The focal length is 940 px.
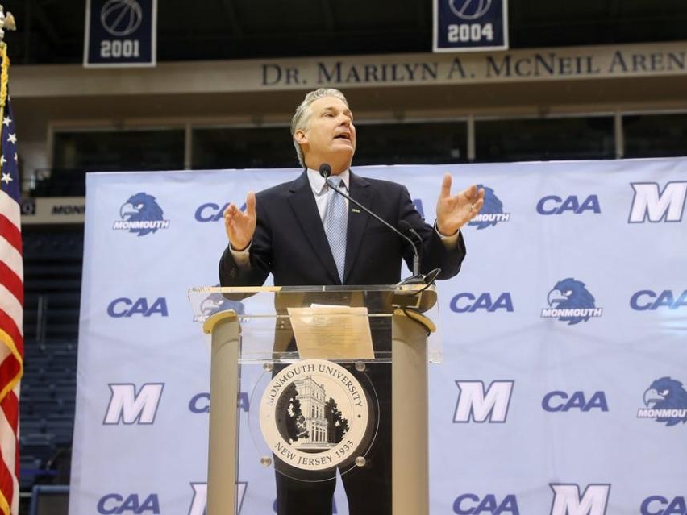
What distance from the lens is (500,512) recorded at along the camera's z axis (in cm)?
415

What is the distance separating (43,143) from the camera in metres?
13.2

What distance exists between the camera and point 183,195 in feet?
15.0

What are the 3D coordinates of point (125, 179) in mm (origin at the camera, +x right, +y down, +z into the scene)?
(-1072, -384, 4620)

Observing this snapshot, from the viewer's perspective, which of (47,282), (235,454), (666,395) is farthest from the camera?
(47,282)

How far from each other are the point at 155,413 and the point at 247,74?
25.7ft

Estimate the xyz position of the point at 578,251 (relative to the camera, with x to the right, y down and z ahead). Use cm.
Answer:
(108, -3, 433)

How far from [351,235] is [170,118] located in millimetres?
10507

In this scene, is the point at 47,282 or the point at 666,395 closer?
the point at 666,395

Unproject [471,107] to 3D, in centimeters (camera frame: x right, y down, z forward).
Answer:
(161, -189, 1186)

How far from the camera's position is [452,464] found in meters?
4.23

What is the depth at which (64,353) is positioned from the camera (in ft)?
34.1

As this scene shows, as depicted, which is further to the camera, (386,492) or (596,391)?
(596,391)

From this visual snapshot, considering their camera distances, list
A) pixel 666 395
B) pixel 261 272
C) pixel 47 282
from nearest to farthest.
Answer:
1. pixel 261 272
2. pixel 666 395
3. pixel 47 282

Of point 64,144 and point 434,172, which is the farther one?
point 64,144

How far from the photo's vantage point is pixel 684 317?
420cm

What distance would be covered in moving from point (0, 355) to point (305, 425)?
2.90m

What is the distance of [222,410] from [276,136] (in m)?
10.6

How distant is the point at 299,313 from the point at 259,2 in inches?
412

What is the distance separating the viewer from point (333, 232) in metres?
2.47

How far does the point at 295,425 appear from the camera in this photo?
1853 millimetres

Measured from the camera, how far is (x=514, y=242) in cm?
437

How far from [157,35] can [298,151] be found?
1033 centimetres
